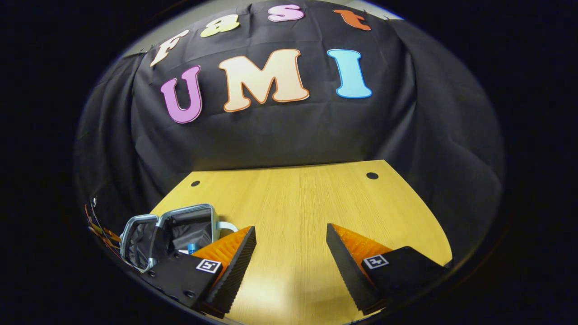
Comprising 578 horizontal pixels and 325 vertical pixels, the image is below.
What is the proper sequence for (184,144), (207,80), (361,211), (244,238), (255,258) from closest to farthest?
(244,238)
(255,258)
(361,211)
(207,80)
(184,144)

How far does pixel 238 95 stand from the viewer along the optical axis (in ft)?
1.697

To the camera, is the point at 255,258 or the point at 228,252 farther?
the point at 255,258

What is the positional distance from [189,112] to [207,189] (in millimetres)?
435

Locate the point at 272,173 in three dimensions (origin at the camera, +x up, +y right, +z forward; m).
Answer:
(-0.026, -0.076, 0.670)

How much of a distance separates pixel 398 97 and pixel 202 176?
3.792 ft

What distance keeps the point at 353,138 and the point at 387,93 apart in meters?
0.336

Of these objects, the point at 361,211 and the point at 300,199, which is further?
the point at 300,199

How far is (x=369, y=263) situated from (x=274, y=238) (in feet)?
1.132

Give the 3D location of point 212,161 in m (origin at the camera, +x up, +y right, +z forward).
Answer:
(0.039, -0.405, 0.693)

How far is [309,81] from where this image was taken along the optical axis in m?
0.493

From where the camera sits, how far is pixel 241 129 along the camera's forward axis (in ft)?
1.972

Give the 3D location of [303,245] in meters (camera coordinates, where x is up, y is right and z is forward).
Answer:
(-0.229, 0.040, 0.330)

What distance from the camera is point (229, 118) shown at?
0.571 metres

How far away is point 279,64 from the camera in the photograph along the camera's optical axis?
1.488 ft

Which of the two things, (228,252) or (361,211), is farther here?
(361,211)

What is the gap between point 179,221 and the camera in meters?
0.362

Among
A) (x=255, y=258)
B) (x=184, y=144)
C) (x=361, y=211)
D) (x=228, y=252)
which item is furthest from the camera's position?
(x=184, y=144)

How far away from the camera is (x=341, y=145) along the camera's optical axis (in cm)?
63.4

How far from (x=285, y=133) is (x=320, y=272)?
58.3cm

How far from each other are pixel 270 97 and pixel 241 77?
0.172 m

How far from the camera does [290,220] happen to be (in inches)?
16.30

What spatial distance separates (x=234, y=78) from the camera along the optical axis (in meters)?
0.476
